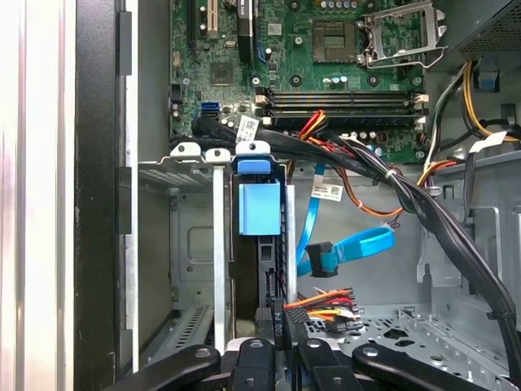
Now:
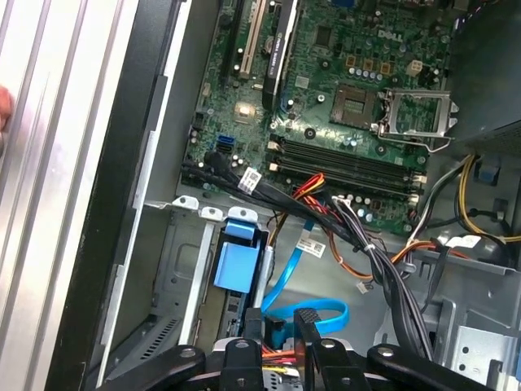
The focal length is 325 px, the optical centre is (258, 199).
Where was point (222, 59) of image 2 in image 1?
[186, 24]
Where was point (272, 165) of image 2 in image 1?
[265, 119]
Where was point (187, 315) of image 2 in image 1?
[217, 277]
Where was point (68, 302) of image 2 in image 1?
[78, 288]
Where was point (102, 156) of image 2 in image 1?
[77, 114]
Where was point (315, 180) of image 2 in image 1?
[316, 117]
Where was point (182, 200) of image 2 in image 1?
[181, 148]
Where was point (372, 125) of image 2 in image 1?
[358, 57]
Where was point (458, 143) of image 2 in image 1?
[452, 52]
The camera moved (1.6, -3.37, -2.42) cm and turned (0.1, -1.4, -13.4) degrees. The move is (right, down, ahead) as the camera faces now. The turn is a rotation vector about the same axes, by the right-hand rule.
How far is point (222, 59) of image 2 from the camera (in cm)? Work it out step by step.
In image 1: (186, 24)
Lens distortion: small
Corrected for the turn = (186, 24) rotated by (-0.1, 1.4, 13.4) degrees = (236, 14)
Shift in y = 14 - 59 = -45 px
Pixels from centre = 14 - 199 = -185 px
Depth = (focal length * move down - pixels from centre * move ahead) / shift = (325 * (-3.37) - (-185) * (-2.42)) / (-45) = (-1095.25 - 447.7) / (-45) = -1542.95 / (-45) = 34.3 cm
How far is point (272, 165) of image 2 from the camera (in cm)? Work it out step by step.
In image 1: (265, 119)
Lens distortion: small
Corrected for the turn = (265, 119) rotated by (-0.1, 1.4, 13.4) degrees = (291, 124)
Shift in y = 124 - 165 = -41 px
Pixels from centre = 124 - 199 = -75 px
Depth = (focal length * move down - pixels from centre * move ahead) / shift = (325 * (-3.37) - (-75) * (-2.42)) / (-41) = (-1095.25 - 181.5) / (-41) = -1276.75 / (-41) = 31.1 cm
